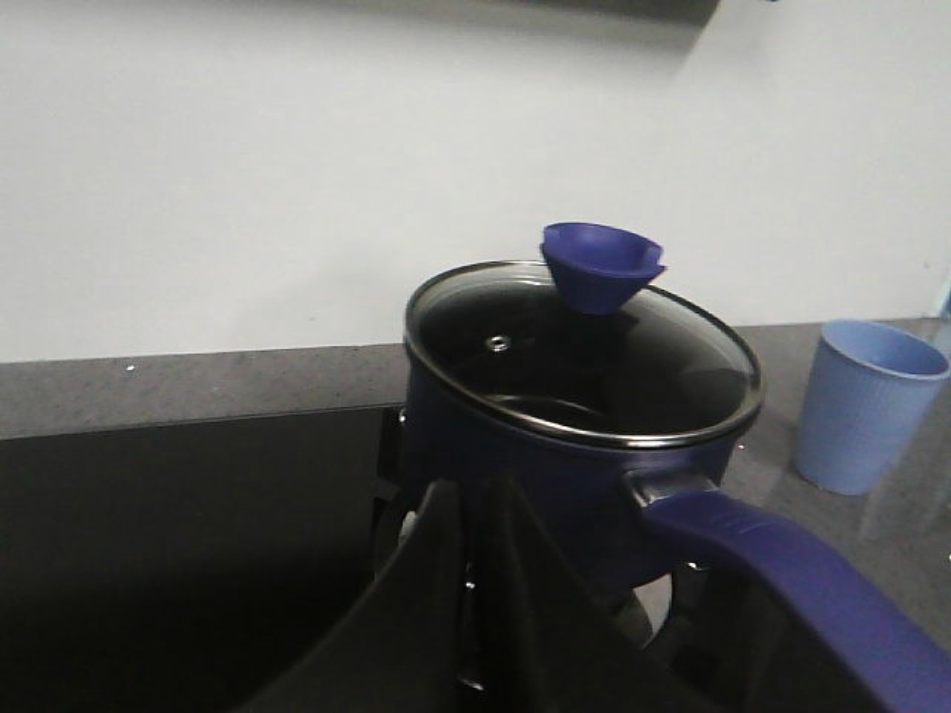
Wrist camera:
Input: If the image were rotated 180 degrees, which side of the pale blue ribbed cup would the long blue handle be on, right or left? Answer in JSON.
Output: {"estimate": "right"}
Input: Would nudging the long blue handle a little to the left in the camera's view make the gap between the long blue handle and the gripper larger or smaller? Answer in JSON.
Output: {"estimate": "smaller"}
Input: When laying out callouts, which side of the pale blue ribbed cup, right or left, is nearer the gripper? Answer in JSON.
Output: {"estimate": "left"}
Input: If a fog effect that thickens with distance were added to this image, which of the long blue handle or the pale blue ribbed cup would look more washed out? Answer in JSON.
Output: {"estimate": "the pale blue ribbed cup"}
